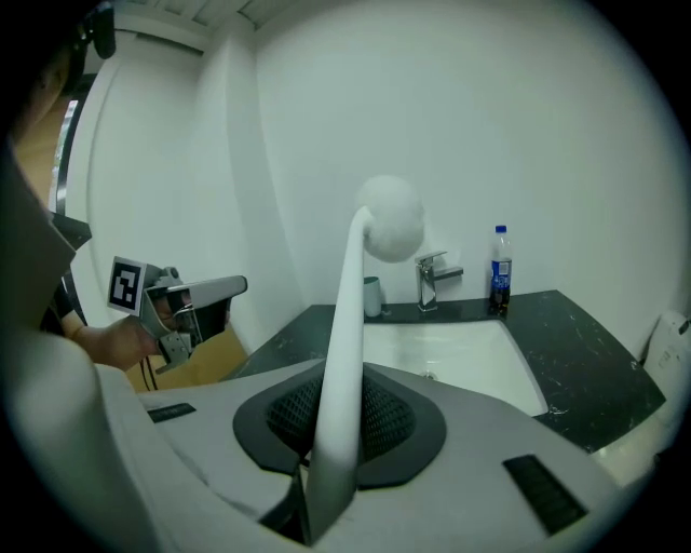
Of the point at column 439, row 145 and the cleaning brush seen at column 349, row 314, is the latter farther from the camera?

No.

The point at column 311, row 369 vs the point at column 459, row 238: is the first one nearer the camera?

Yes.

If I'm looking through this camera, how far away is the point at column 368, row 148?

545 millimeters.

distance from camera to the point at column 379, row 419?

66 millimeters.

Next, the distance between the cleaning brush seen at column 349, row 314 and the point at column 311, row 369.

42 millimeters.

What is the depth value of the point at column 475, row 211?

482 millimeters.

